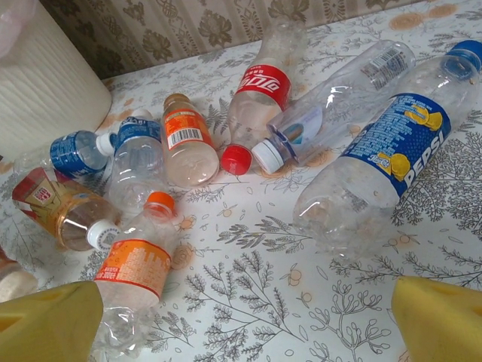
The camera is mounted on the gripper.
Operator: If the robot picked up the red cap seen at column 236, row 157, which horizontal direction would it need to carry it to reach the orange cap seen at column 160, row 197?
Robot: Left
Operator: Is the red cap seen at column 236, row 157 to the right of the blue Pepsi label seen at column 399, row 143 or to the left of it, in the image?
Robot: Left
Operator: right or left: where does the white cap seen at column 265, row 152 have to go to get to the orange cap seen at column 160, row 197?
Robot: Left
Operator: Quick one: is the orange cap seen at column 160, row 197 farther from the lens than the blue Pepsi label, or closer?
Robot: Farther
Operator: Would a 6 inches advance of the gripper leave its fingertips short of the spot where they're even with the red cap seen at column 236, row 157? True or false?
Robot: True
